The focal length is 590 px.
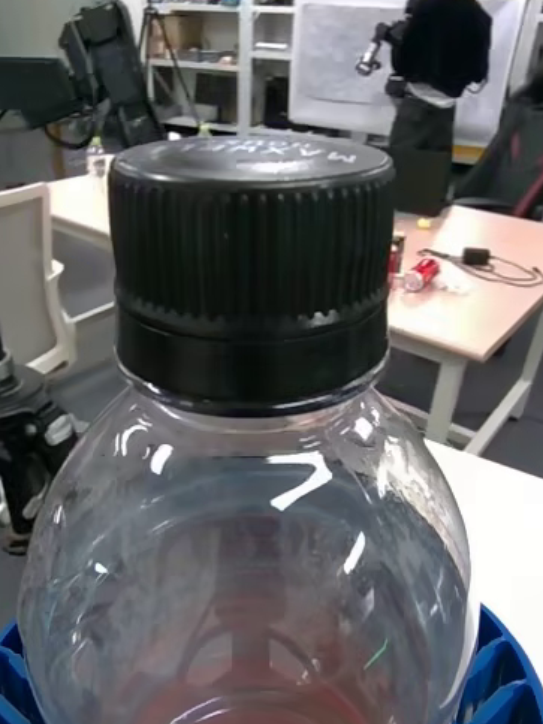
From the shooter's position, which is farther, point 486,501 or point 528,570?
point 486,501

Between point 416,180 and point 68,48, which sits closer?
point 68,48

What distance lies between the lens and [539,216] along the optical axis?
2534 mm

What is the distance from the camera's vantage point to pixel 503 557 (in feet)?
1.972

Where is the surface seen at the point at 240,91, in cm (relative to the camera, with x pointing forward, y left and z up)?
(650.7, 34.5, 294.8)

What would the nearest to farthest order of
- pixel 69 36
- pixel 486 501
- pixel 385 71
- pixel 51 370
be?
pixel 69 36, pixel 486 501, pixel 51 370, pixel 385 71

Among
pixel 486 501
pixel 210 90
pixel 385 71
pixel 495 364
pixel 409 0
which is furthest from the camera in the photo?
pixel 210 90

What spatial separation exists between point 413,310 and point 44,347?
108.7cm

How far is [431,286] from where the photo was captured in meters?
1.499

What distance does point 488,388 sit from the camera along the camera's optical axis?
8.129 feet

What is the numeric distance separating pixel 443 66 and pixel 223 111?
351.3 cm

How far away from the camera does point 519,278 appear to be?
61.14 inches

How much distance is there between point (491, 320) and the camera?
4.364 ft

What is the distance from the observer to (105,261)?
356.3 centimetres

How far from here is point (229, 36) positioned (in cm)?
648.8

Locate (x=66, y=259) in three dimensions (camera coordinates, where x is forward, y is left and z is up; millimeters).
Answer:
(3603, 1262, 630)

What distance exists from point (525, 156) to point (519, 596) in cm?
250.3

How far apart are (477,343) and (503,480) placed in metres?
0.580

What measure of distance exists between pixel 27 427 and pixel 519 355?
2555mm

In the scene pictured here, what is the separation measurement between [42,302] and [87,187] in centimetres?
70.6

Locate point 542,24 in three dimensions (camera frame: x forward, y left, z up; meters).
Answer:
(5.225, -2.347, 2.924)

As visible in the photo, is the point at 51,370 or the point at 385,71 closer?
the point at 51,370

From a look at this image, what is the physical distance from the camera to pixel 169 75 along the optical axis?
265.68 inches
